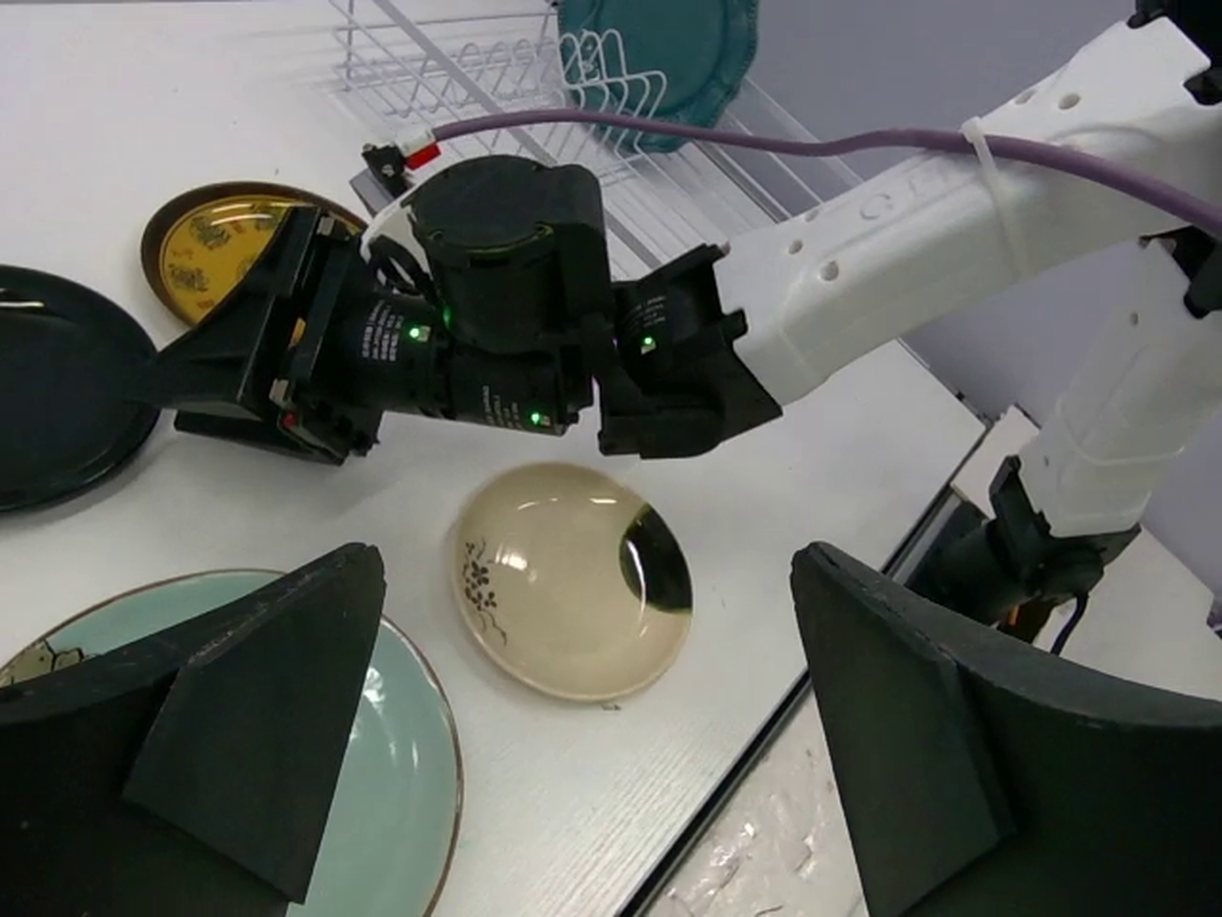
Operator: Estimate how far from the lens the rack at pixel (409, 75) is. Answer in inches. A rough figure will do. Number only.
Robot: 26
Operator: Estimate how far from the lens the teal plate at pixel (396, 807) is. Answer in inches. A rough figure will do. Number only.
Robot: 13
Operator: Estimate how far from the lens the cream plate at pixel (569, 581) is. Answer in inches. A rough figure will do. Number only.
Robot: 18
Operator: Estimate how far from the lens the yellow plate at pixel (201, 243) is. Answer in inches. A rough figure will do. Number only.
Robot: 18
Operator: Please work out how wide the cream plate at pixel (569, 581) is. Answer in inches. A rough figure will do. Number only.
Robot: 6
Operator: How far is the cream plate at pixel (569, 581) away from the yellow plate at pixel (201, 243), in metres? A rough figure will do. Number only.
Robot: 0.31
